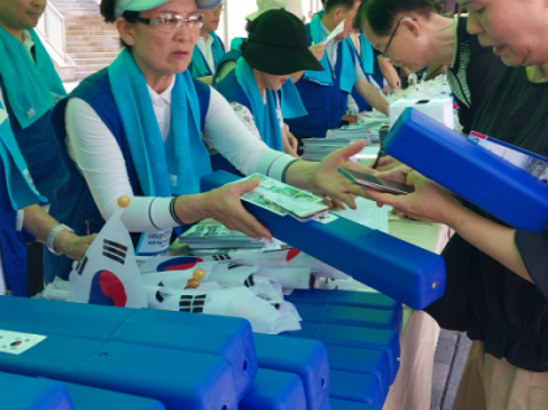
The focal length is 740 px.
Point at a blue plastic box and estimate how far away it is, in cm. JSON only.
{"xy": [357, 252], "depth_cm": 125.0}
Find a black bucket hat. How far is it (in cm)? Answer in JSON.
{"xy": [279, 45], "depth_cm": 231.1}
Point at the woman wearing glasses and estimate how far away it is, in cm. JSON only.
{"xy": [162, 122], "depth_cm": 170.7}
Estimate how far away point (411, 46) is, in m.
2.196
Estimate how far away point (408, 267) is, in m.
1.191
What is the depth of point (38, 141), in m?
2.484
